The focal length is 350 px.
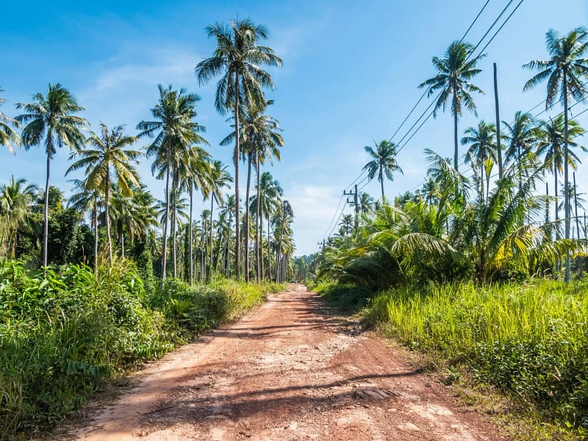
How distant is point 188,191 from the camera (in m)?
32.7

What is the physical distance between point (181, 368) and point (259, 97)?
58.4 feet

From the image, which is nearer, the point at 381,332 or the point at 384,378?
the point at 384,378

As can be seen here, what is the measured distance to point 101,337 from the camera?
5.25 meters

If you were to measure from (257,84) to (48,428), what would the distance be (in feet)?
62.9

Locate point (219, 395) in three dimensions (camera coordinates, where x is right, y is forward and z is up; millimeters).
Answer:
(-960, 4488, -2253)

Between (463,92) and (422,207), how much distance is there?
1710 centimetres

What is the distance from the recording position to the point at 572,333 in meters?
4.24

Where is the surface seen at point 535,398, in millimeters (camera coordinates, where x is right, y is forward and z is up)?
(2700, 3907, -1994)

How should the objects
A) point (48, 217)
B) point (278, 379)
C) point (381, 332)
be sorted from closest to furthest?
point (278, 379), point (381, 332), point (48, 217)

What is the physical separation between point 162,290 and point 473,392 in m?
7.01

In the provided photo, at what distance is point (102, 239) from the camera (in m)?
35.9

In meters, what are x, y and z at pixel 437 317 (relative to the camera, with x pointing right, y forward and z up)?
(2.88, 7.00, -1.94)

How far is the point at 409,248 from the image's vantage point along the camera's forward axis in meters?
9.36

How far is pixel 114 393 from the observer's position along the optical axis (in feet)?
15.1

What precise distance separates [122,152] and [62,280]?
21291mm

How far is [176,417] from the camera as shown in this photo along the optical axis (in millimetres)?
3869

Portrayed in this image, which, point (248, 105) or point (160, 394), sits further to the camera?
point (248, 105)

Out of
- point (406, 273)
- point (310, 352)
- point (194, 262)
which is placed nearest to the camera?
point (310, 352)

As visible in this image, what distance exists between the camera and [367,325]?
9.70 meters

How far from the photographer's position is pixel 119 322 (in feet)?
19.6

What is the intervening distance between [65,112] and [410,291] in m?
25.9

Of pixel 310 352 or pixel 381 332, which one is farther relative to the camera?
pixel 381 332
